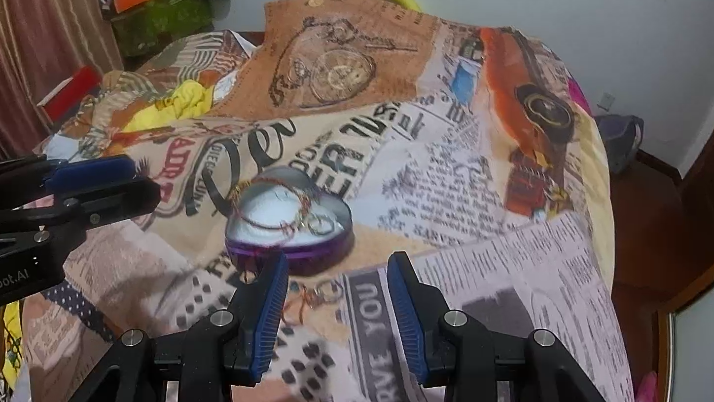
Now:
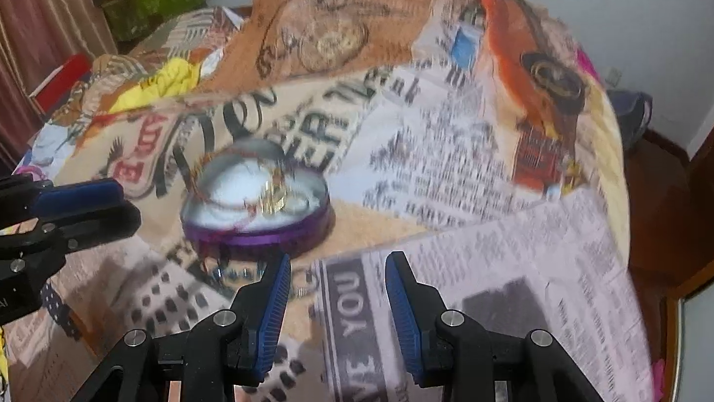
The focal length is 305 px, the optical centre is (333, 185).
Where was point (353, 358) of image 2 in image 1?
[374, 352]
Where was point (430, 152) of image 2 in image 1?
[433, 183]
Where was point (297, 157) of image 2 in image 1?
[319, 185]
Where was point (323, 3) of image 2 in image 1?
[333, 36]
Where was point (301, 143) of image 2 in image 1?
[322, 173]
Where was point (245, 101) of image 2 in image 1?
[267, 130]
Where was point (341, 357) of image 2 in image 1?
[364, 351]
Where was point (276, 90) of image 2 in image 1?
[294, 121]
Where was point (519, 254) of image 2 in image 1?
[510, 267]
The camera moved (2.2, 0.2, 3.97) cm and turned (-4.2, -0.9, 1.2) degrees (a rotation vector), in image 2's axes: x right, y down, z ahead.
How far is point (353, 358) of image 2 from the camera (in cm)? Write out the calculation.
Match in image 1: (374, 352)
Lens distortion: too large to triangulate
Depth by eye ≈ 15.1 cm
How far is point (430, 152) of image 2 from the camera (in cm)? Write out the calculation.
Match in image 1: (433, 183)
Lens distortion: small
Corrected for the turn = (433, 183) rotated by (4.2, 0.9, -1.2) degrees = (438, 158)
Parallax in x = 438 - 430 = 8 px, too small to triangulate
Depth by eye ≈ 25.2 cm
